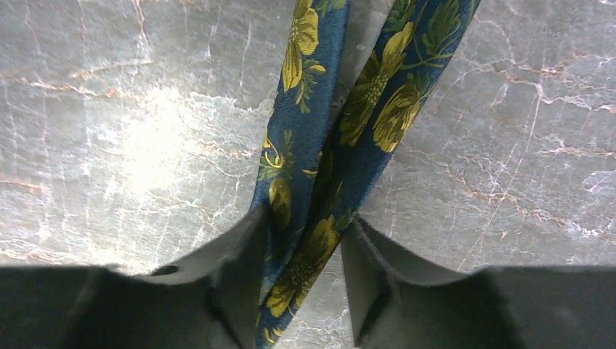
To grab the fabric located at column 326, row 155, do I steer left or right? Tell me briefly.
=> Right, no doubt.
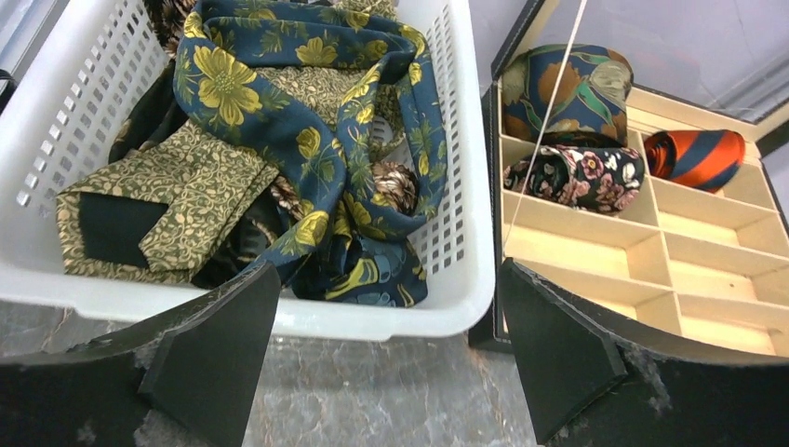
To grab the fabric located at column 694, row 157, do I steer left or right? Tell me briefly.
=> Right, no doubt.
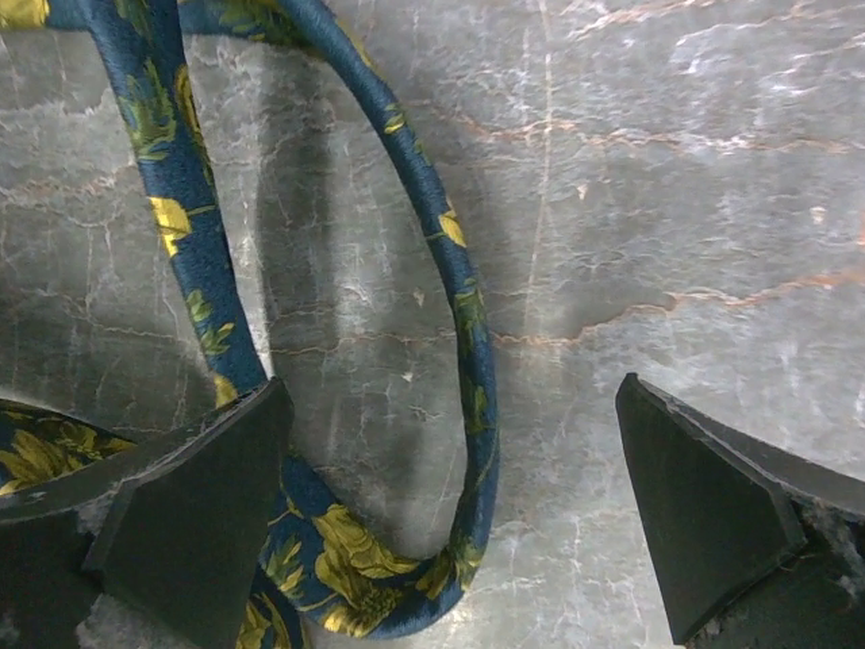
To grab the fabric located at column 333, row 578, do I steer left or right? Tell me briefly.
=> Left, no doubt.
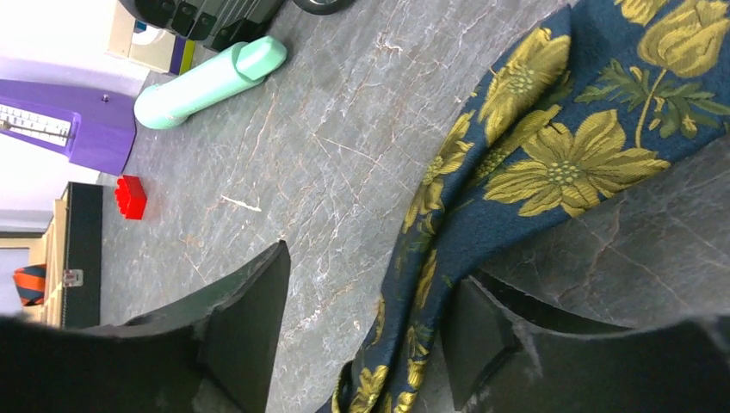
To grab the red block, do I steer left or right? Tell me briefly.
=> Left, no doubt.
